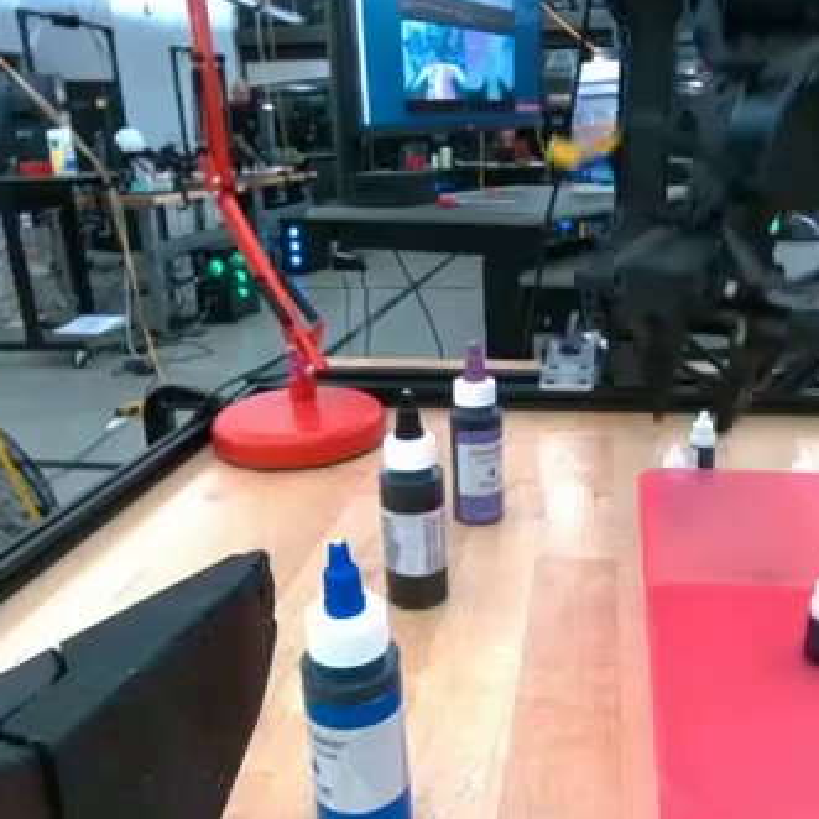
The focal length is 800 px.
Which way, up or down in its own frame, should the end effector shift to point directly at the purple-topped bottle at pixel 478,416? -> It's down in the gripper's frame.
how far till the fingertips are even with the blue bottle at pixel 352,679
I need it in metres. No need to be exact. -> Something like 0.12m.
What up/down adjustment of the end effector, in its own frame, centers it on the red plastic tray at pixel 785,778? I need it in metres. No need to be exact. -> The gripper should go 0.19m down.
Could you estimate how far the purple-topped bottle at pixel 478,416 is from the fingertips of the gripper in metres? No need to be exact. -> I'd put it at 0.41m.
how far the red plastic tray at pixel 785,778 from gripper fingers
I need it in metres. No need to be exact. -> 0.27m away.
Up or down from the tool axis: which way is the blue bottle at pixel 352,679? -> Shift down.
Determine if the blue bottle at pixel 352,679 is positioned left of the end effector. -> yes
